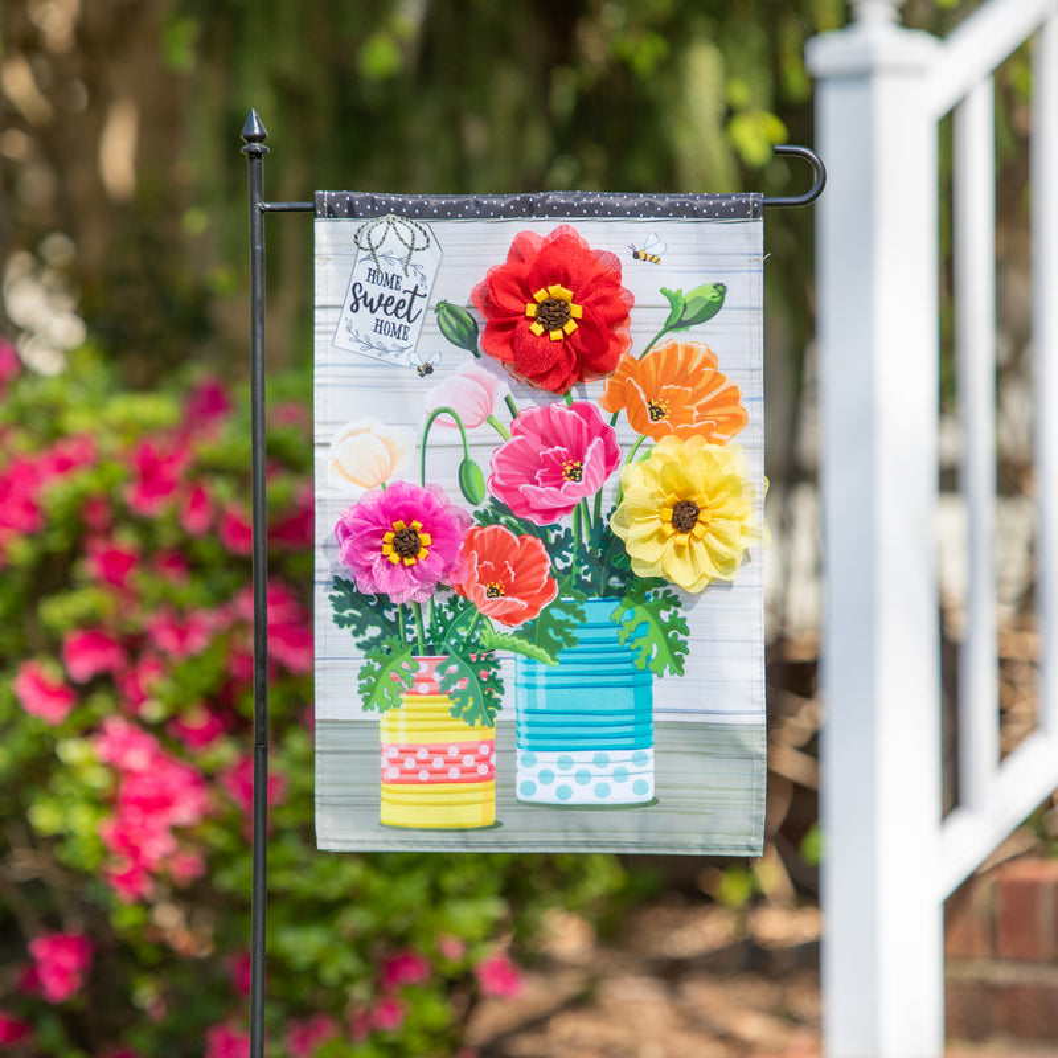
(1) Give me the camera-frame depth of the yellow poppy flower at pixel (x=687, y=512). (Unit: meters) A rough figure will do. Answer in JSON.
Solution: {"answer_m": 1.22}
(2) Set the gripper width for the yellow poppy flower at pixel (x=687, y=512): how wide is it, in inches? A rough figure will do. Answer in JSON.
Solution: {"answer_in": 4}
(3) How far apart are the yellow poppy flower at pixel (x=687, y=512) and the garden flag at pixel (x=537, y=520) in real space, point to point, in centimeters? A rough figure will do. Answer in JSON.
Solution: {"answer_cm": 10}
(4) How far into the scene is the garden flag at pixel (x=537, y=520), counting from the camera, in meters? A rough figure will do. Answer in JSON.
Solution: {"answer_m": 1.24}
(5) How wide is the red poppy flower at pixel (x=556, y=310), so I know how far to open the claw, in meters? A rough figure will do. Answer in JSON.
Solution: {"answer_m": 0.11}
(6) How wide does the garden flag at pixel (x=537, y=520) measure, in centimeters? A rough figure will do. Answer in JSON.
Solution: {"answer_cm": 30}
